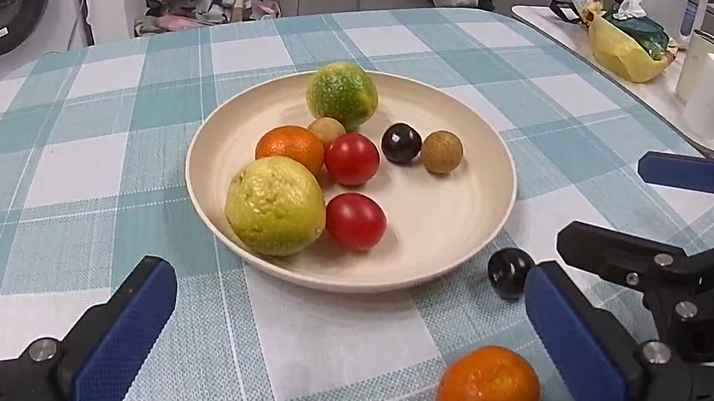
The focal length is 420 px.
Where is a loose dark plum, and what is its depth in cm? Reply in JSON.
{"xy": [510, 273], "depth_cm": 20.3}
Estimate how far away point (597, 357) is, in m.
0.067
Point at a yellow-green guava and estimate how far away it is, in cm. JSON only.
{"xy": [275, 208], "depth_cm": 19.5}
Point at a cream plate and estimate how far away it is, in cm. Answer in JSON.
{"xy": [451, 230], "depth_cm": 24.7}
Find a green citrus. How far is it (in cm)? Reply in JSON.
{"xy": [341, 95], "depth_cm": 30.2}
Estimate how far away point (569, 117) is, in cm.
37.2
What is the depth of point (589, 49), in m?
0.788
